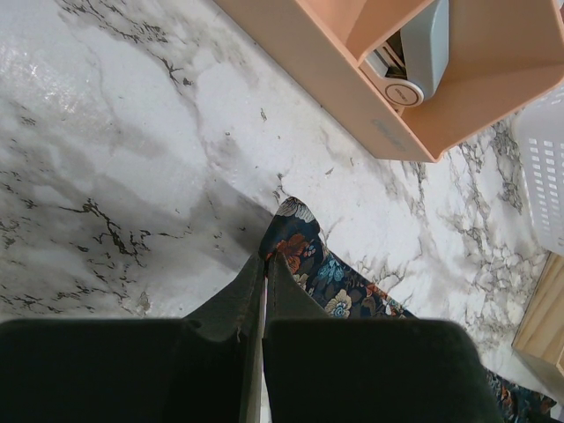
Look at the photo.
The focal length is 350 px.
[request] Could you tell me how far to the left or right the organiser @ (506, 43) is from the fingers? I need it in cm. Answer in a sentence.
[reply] Centering the tool tip on the organiser @ (506, 43) calls for a sideways translation of 12.0cm right.
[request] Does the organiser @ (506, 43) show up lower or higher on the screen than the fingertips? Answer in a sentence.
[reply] The organiser @ (506, 43) is higher in the picture.
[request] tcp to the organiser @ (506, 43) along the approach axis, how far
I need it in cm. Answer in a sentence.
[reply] The forward distance from the fingertips along the tool axis to the organiser @ (506, 43) is 9.7cm.
